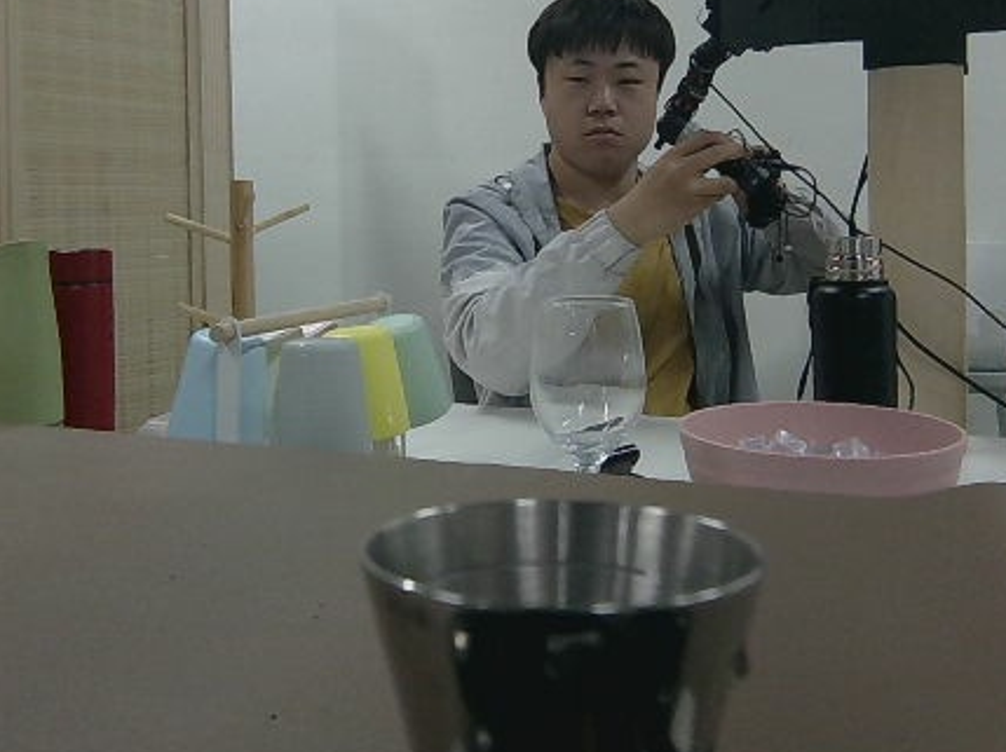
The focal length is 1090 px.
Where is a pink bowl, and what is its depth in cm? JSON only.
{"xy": [915, 457], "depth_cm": 68.9}
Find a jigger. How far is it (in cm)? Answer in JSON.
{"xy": [566, 636], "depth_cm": 16.5}
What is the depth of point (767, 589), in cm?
43.7
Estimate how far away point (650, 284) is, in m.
1.486
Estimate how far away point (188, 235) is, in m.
2.032
